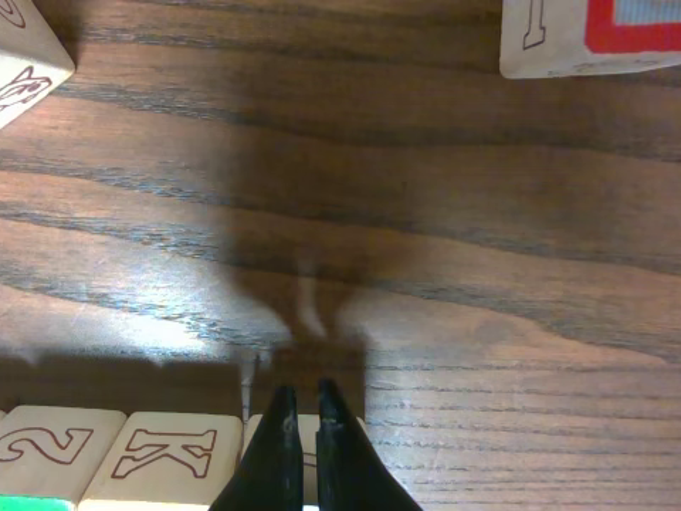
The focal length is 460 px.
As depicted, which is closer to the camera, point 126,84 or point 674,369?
point 126,84

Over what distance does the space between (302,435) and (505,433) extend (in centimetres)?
5.3

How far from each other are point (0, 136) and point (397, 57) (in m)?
0.089

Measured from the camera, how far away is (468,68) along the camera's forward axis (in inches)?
3.97

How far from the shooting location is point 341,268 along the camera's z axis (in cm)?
10.9

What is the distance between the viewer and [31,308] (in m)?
0.105

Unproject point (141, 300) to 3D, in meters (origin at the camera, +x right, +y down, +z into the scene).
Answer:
(-0.048, 0.011, 0.107)

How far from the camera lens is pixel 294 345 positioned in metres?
0.113

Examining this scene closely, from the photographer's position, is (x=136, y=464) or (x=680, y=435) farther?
(x=680, y=435)

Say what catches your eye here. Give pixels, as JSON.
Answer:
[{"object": "end block", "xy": [308, 442]}]

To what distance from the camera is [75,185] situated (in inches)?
3.91

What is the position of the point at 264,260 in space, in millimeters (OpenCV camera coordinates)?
(-18, 1, 107)

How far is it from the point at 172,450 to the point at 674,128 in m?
0.132

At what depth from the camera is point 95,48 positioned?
3.65 inches

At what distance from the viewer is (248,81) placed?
97mm

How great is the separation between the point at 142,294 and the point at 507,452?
0.336 feet

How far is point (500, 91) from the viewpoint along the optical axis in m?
0.103

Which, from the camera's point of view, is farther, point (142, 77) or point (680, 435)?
point (680, 435)
